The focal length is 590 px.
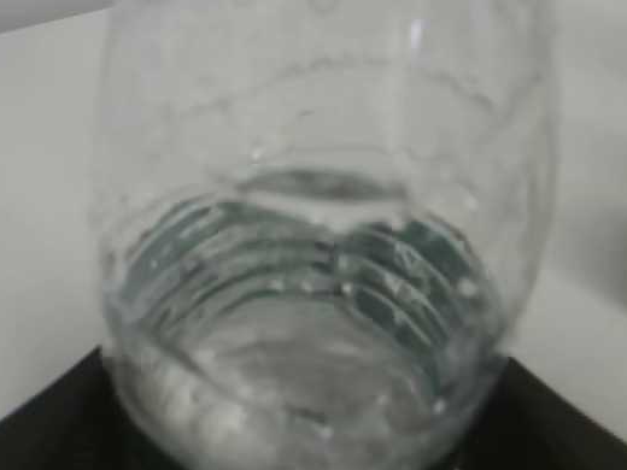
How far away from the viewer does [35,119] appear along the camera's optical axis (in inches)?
11.20

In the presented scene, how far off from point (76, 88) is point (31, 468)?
279 mm

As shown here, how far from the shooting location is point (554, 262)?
223 mm

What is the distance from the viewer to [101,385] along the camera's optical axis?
0.09 m

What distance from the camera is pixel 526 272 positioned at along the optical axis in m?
0.22

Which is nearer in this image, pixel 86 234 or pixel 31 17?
pixel 86 234

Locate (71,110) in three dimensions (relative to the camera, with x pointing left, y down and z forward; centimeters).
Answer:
(12.2, -6.3, 29.5)

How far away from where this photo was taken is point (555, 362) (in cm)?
18.7

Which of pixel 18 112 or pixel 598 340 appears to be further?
pixel 18 112

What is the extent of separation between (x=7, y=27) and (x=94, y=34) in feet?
0.16

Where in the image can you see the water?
(308, 332)

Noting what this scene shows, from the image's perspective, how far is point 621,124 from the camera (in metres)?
0.31

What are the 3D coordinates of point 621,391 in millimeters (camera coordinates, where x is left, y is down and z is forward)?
(-89, 45, 180)

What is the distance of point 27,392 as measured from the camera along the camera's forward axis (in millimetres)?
167

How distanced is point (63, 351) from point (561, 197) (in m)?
0.20

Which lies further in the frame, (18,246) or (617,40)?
(617,40)

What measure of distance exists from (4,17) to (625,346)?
365 millimetres

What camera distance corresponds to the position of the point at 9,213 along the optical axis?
228 millimetres
